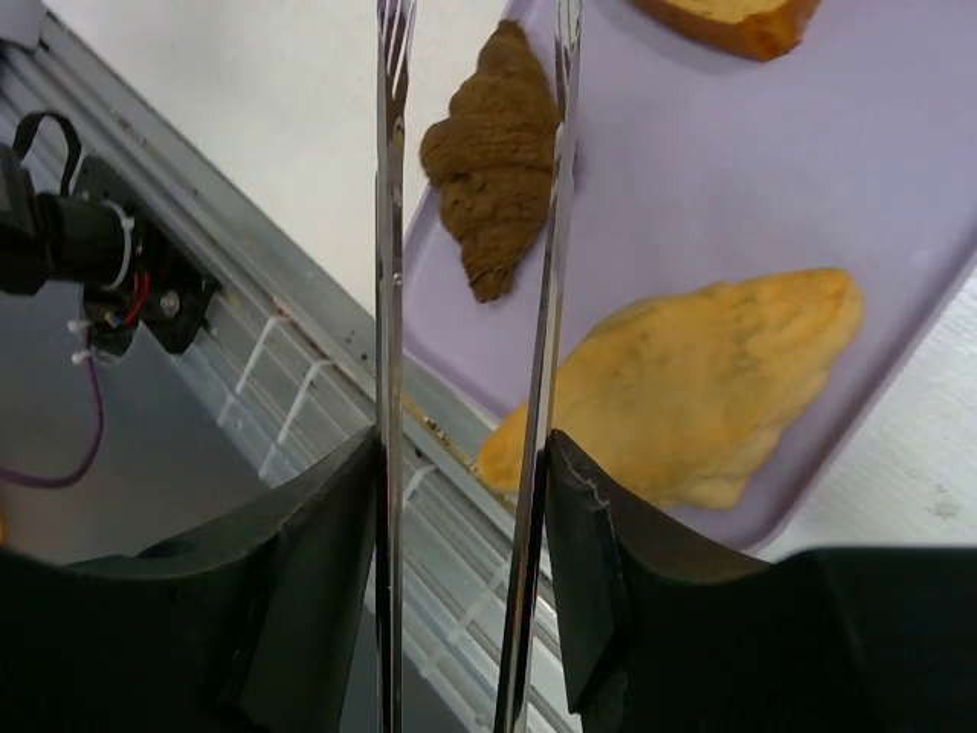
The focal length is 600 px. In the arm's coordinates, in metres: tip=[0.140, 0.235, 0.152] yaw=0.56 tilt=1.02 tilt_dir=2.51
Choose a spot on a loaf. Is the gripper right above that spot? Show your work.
Loaf: pixel (680, 393)
Spot straight below the gripper: (593, 424)
Gap right in the image ≈ 0.032 m
Gap up in the image ≈ 0.012 m
Image right, in the arm's axes = (cos(yaw), sin(yaw)) = (cos(0.56), sin(0.56)) = (0.847, 0.531)
Image up, in the arm's axes = (-sin(yaw), cos(yaw)) = (-0.531, 0.847)
Move = gap right * image right + gap up * image up = 0.032 * (0.847, 0.531) + 0.012 * (-0.531, 0.847) = (0.021, 0.027) m
Goal = tip + move = (0.140, 0.235) + (0.021, 0.027) = (0.161, 0.262) m
Length of the move = sqrt(0.021^2 + 0.027^2) = 0.034 m
Lined up (within 0.02 m)? 0.034 >= 0.02, so no
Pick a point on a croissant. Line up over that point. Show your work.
Croissant: pixel (486, 156)
Spot straight below the gripper: (593, 424)
Gap right in the image ≈ -0.046 m
Gap up in the image ≈ 0.109 m
Image right, in the arm's axes = (cos(yaw), sin(yaw)) = (cos(0.56), sin(0.56)) = (0.847, 0.531)
Image up, in the arm's axes = (-sin(yaw), cos(yaw)) = (-0.531, 0.847)
Move = gap right * image right + gap up * image up = -0.046 * (0.847, 0.531) + 0.109 * (-0.531, 0.847) = (-0.097, 0.068) m
Goal = tip + move = (0.140, 0.235) + (-0.097, 0.068) = (0.043, 0.303) m
Length of the move = sqrt((-0.097)^2 + 0.068^2) = 0.118 m
Lined up before the move (within 0.02 m)? 0.118 >= 0.02, so no
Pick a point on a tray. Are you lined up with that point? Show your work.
Tray: pixel (829, 156)
Spot straight below the gripper: (593, 424)
Gap right in the image ≈ 0.077 m
Gap up in the image ≈ 0.102 m
Image right, in the arm's axes = (cos(yaw), sin(yaw)) = (cos(0.56), sin(0.56)) = (0.847, 0.531)
Image up, in the arm's axes = (-sin(yaw), cos(yaw)) = (-0.531, 0.847)
Move = gap right * image right + gap up * image up = 0.077 * (0.847, 0.531) + 0.102 * (-0.531, 0.847) = (0.011, 0.127) m
Goal = tip + move = (0.140, 0.235) + (0.011, 0.127) = (0.151, 0.362) m
Length of the move = sqrt(0.011^2 + 0.127^2) = 0.127 m
Lined up (within 0.02 m)? 0.127 >= 0.02, so no
